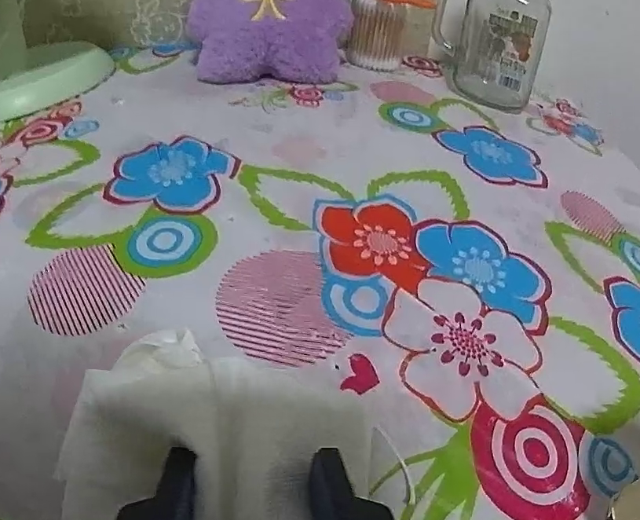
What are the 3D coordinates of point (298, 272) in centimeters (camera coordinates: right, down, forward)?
(-0.9, 0.6, 20.9)

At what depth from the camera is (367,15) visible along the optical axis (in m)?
0.411

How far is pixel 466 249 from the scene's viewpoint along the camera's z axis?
23.7 cm

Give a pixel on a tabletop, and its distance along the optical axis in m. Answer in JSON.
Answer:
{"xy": [257, 181], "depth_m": 0.263}

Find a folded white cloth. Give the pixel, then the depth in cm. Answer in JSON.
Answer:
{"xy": [226, 448], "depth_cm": 10.7}

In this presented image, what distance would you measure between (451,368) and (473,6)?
1.101 feet

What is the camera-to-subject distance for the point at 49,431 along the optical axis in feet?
0.452

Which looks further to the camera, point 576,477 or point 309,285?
point 309,285

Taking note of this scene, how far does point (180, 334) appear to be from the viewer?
5.22 inches

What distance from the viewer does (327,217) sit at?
0.242 meters

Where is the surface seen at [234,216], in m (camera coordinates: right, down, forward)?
(-0.042, -0.022, 0.237)

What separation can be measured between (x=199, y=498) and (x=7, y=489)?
0.251 feet

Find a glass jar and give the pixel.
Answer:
[497, 32]

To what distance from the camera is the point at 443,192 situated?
276 millimetres

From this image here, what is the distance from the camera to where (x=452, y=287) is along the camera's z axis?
21.4 cm

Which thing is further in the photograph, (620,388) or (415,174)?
(415,174)

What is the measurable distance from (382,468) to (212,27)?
0.350 metres

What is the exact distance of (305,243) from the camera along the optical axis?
0.737ft

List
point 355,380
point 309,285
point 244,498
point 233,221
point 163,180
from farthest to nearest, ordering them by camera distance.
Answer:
point 163,180 → point 233,221 → point 309,285 → point 355,380 → point 244,498

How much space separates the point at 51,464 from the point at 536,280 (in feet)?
0.744
